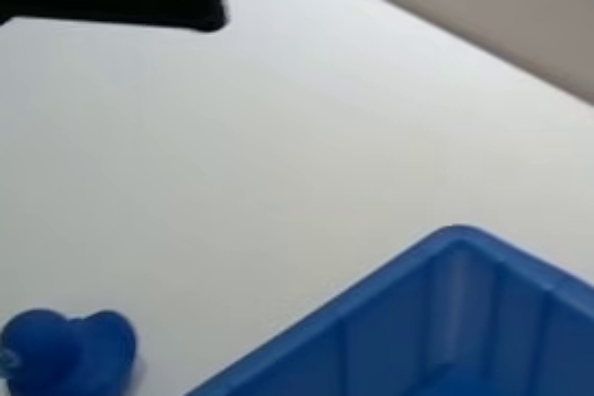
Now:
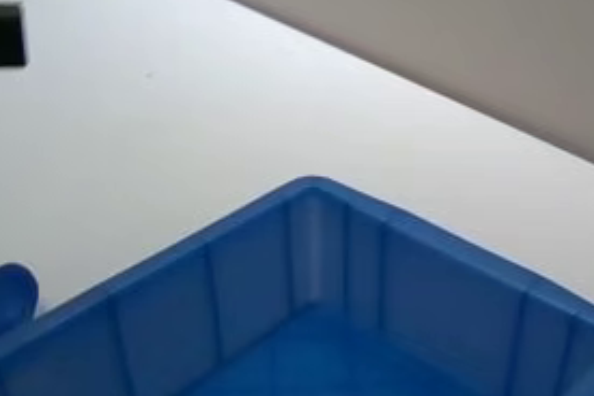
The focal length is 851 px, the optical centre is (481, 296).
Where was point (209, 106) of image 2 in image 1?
[320, 106]
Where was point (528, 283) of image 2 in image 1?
out of view
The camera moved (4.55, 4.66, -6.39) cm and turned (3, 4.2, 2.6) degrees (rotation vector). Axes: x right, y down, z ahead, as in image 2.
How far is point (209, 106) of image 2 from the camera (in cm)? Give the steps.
In image 1: (320, 106)
Lens distortion: small
Corrected for the turn = (320, 106) rotated by (-3, -4.2, -2.6) degrees = (249, 158)
Disparity in y = 158 - 106 = 52 px
Pixels from centre = 158 - 296 = -138 px
Depth = (focal length * move down - pixels from centre * move ahead) / disparity = (851 * 4.66 - (-138) * (-6.39)) / 52 = (3965.66 - 881.82) / 52 = 3083.84 / 52 = 59.3 cm
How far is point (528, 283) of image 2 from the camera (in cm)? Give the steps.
In image 1: out of view, so can't triangulate
Depth by eye: about 35.7 cm
